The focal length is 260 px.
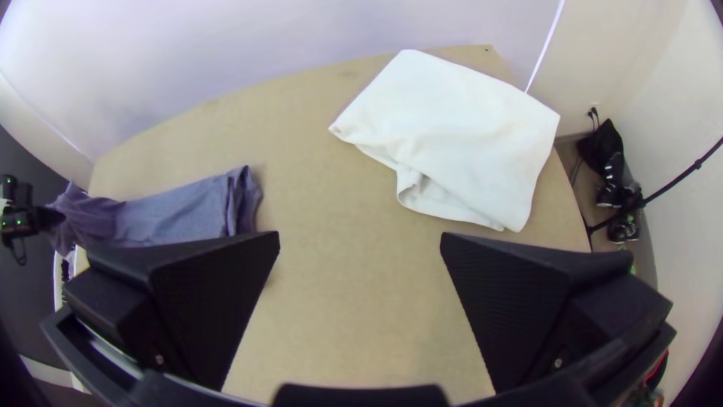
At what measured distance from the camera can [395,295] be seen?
289mm

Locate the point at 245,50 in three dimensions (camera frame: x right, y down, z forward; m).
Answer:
(-0.273, -0.288, 0.515)

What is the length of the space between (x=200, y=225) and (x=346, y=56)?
491mm

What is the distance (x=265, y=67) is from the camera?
1.884 feet

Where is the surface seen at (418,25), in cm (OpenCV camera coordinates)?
(13.1, -34.5, 52.5)

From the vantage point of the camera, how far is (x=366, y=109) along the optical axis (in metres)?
0.372

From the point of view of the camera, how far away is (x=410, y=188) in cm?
32.0

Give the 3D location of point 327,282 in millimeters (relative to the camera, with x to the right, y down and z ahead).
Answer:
(-43, 139, 306)

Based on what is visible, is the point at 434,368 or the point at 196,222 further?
the point at 196,222

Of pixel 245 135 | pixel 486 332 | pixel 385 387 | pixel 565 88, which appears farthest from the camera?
pixel 565 88

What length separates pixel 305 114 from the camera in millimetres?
429

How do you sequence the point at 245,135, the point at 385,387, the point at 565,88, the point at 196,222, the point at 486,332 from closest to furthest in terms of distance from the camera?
the point at 486,332
the point at 385,387
the point at 196,222
the point at 245,135
the point at 565,88

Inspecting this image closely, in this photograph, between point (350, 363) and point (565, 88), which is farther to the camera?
point (565, 88)

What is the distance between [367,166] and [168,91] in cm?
62.2

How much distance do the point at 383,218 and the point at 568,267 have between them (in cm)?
29.6

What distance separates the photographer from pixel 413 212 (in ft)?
1.087

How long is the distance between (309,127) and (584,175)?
1560mm

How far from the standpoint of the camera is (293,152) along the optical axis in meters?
0.398

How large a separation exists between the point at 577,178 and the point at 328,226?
1502mm

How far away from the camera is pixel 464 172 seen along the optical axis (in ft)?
0.979

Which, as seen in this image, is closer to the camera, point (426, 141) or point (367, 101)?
point (426, 141)

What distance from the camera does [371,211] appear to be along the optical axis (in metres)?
0.340

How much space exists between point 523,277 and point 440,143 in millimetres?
278
